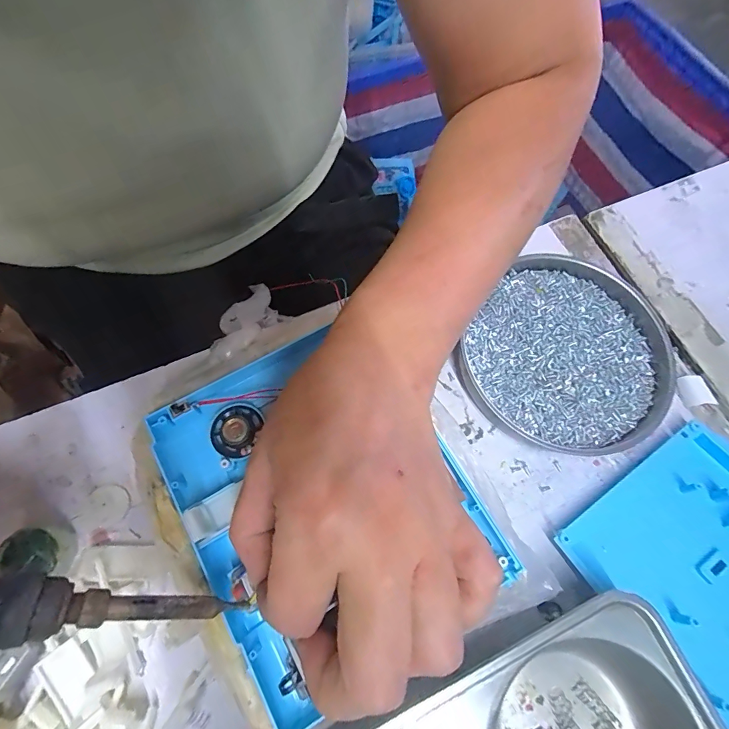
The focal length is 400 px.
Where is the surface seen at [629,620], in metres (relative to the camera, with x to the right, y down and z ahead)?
(0.128, 0.124, 0.194)

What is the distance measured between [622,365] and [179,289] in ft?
1.34

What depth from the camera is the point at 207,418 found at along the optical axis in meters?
0.22

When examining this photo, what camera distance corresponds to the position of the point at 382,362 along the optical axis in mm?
172

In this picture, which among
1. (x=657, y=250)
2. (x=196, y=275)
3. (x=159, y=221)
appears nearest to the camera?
(x=159, y=221)

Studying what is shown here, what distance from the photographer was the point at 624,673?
0.671 feet

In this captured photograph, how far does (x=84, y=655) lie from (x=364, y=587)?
18.0 cm

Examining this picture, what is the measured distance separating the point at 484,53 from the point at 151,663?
386mm

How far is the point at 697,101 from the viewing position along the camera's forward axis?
0.80 meters

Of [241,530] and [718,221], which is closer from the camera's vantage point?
[241,530]

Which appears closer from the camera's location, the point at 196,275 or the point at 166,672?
the point at 166,672

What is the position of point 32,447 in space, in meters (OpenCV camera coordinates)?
(-0.201, 0.050, 0.243)

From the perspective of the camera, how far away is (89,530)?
22.9 centimetres

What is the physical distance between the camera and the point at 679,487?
0.817 feet

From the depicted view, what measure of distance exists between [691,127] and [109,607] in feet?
3.91

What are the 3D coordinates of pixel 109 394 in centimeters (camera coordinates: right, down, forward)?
(-16.3, 1.9, 25.6)

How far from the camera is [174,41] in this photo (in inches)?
6.39

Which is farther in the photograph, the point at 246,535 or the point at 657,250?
the point at 657,250

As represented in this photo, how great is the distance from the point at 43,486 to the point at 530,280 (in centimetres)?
34.1

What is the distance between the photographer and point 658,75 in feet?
2.85

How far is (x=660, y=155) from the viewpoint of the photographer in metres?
0.91

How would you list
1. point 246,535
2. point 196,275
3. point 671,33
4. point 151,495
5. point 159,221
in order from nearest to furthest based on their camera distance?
point 246,535 → point 151,495 → point 159,221 → point 196,275 → point 671,33

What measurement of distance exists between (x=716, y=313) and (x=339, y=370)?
303mm
